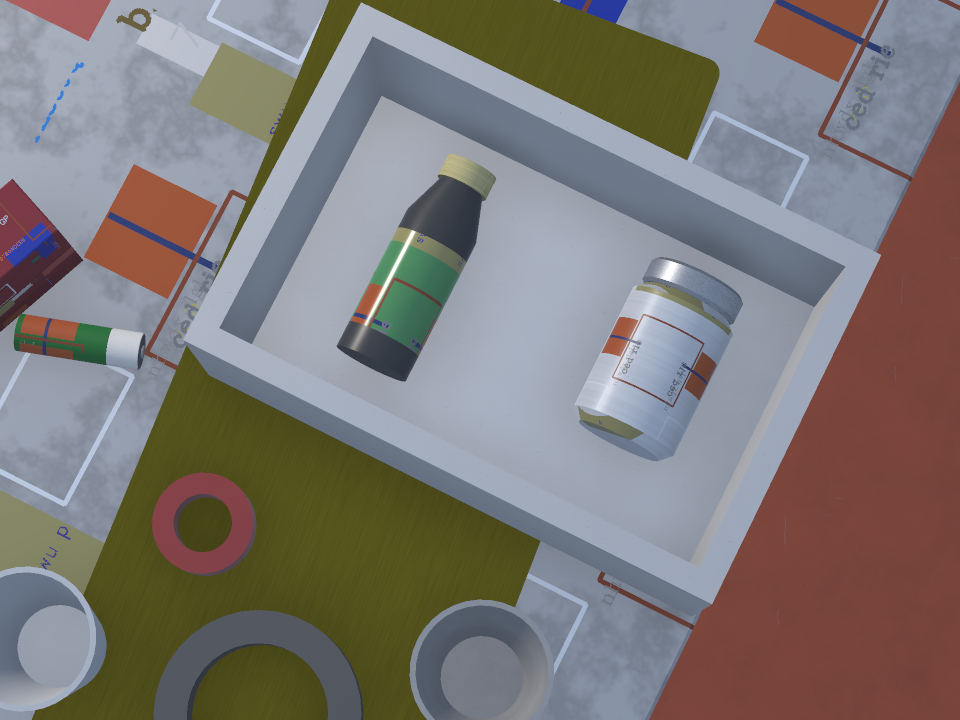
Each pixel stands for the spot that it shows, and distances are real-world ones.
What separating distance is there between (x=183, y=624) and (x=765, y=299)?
371 mm

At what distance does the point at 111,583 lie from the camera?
1.330 m

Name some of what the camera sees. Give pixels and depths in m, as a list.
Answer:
- jar (659, 359): 1.285 m
- bottle (418, 271): 1.311 m

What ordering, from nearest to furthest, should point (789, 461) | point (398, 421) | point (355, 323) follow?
1. point (398, 421)
2. point (355, 323)
3. point (789, 461)

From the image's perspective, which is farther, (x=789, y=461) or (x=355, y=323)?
(x=789, y=461)

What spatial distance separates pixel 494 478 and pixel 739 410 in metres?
0.187

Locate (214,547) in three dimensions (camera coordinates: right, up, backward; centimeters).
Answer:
(-14.7, -10.4, -133.3)

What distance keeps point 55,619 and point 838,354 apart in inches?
43.50

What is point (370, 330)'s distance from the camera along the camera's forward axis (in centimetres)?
130.7

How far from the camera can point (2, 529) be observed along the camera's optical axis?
1.336 metres

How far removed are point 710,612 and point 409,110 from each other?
964 millimetres

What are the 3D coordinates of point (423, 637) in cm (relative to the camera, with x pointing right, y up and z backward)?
(-2.9, -14.0, -121.7)

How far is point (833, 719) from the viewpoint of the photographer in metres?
2.206

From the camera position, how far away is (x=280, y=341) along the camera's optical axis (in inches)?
53.07

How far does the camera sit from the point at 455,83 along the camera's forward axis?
4.148 feet

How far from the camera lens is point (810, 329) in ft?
4.184

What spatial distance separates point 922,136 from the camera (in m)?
1.370
